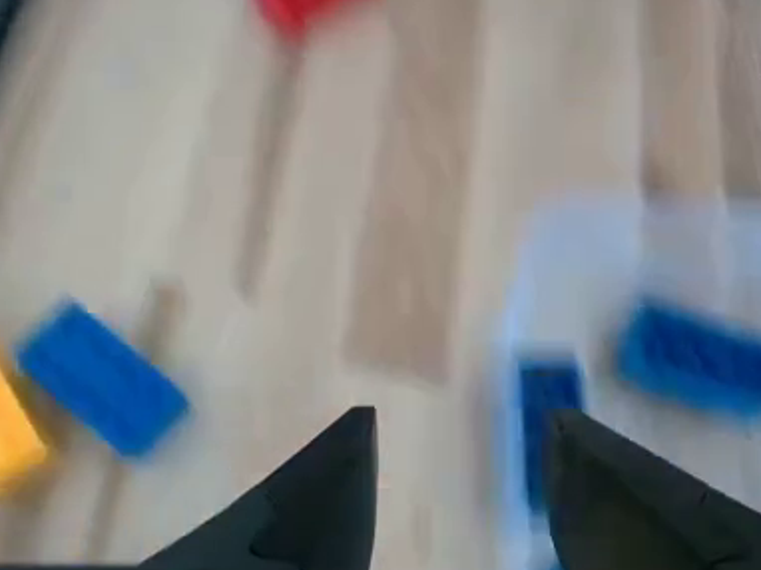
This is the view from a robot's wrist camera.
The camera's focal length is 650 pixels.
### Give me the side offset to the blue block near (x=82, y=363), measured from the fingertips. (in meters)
left by 0.132 meters

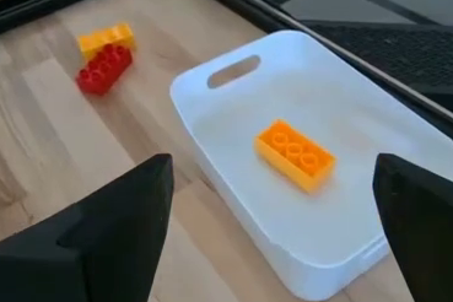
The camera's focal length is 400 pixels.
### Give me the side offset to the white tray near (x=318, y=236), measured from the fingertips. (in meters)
right by 0.052 meters

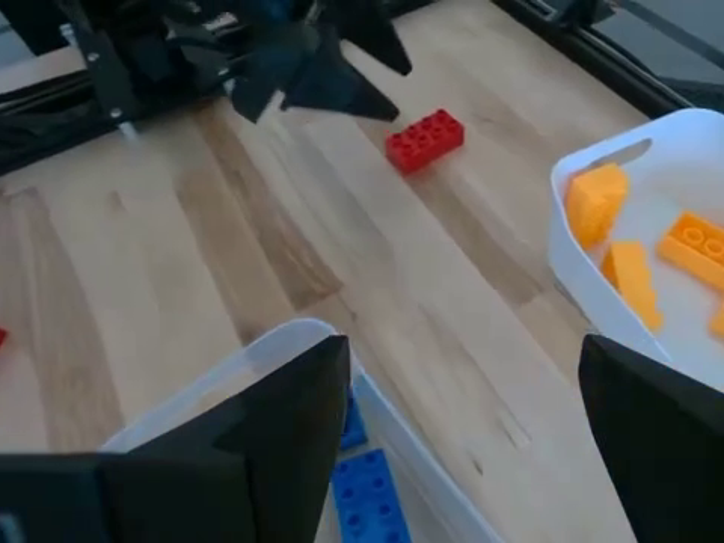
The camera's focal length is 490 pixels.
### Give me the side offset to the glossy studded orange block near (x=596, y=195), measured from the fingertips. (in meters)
right by 0.103 meters

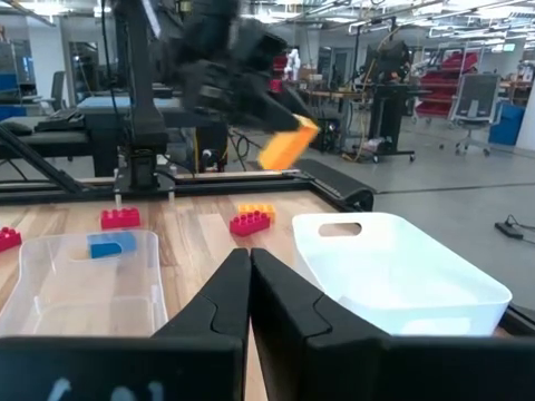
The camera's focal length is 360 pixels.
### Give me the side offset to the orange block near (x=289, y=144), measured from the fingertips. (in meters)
right by 0.070 meters

